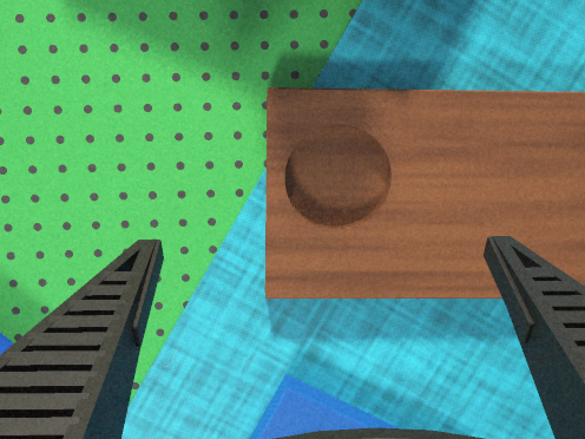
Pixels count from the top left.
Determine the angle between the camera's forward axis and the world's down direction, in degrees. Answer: 13
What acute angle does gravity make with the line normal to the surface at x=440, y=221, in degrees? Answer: 0
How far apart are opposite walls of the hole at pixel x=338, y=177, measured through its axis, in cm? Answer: 3.5
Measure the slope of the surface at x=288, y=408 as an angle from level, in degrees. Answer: 0
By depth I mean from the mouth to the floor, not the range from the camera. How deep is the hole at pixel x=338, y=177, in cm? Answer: 0.6
